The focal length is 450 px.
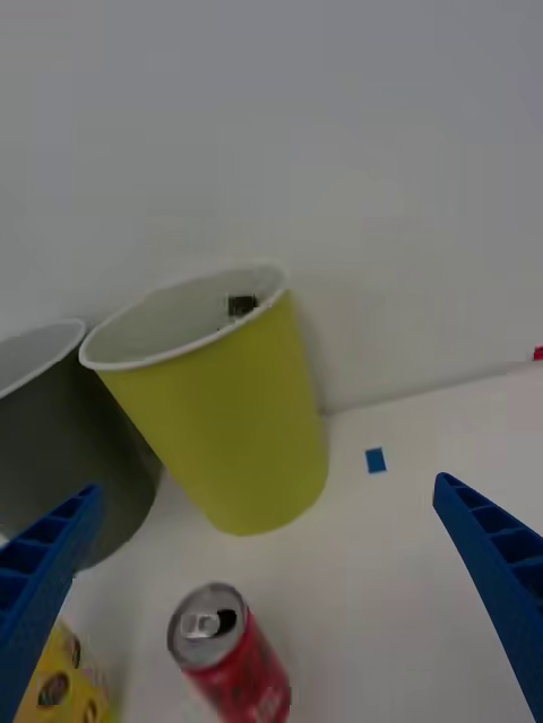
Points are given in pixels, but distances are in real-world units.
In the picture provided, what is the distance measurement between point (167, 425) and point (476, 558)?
29.8 centimetres

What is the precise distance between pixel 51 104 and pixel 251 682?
0.490 m

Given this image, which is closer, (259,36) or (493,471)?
(259,36)

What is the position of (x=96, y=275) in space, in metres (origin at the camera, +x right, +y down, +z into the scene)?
(-0.191, -0.097, 0.488)

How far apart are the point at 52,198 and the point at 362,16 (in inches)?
12.99

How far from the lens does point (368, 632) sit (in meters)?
0.328

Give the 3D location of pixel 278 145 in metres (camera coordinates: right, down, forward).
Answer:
(0.008, -0.205, 0.415)

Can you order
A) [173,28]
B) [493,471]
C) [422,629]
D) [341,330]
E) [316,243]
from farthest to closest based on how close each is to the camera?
[341,330]
[316,243]
[493,471]
[173,28]
[422,629]

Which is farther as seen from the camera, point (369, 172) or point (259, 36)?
point (369, 172)

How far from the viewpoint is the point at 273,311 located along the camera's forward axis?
36.0 centimetres

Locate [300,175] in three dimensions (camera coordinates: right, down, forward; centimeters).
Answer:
(3.0, -18.2, 42.9)

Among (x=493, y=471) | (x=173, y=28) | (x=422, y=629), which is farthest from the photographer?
(x=493, y=471)

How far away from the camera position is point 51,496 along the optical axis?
0.422 meters

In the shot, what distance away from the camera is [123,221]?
0.456m

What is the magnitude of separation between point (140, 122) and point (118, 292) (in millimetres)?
177

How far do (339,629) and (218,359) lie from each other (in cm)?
22.7

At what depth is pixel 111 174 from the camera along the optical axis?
0.433 meters

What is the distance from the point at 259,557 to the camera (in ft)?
1.356

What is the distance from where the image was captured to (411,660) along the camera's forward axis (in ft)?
0.996

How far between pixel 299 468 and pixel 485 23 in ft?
1.365

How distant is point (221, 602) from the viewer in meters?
0.272

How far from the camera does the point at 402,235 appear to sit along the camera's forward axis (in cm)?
45.8

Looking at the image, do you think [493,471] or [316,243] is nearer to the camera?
[493,471]
